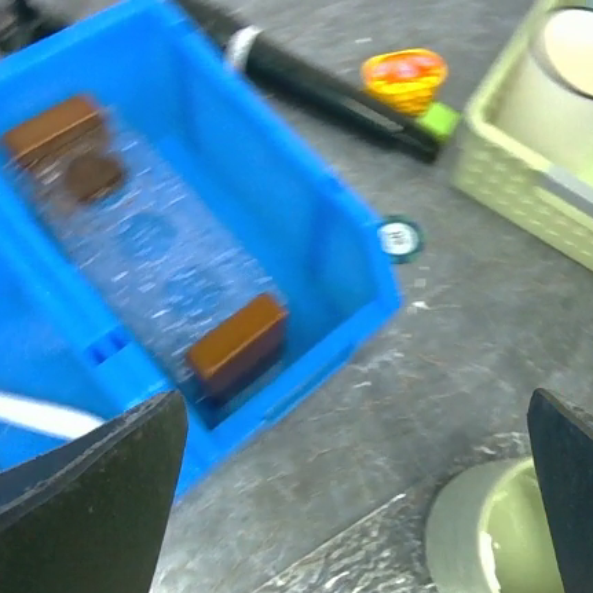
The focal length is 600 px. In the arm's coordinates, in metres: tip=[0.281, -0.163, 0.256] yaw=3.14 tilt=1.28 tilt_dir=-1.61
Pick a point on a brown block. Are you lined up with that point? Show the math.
Brown block: at (235, 351)
Where the gripper would land if lowered straight down: (306, 511)
Error right in the picture ≈ -0.043 m
Error up in the picture ≈ 0.072 m
Picture right, in the arm's axes = (cos(yaw), sin(yaw)) = (cos(3.14), sin(3.14)) = (-1.000, 0.002)
Picture up, in the arm's axes = (-sin(yaw), cos(yaw)) = (-0.002, -1.000)
Move = error right · picture right + error up · picture up = -0.043 · (-1.000, 0.002) + 0.072 · (-0.002, -1.000) = (0.043, -0.072) m
Goal = tip + move = (0.281, -0.163) + (0.043, -0.072) = (0.324, -0.235) m
Length of the move = √(0.043² + (-0.072)²) = 0.084 m
Lined up (within 0.02 m)? 0.084 ≥ 0.02, so no
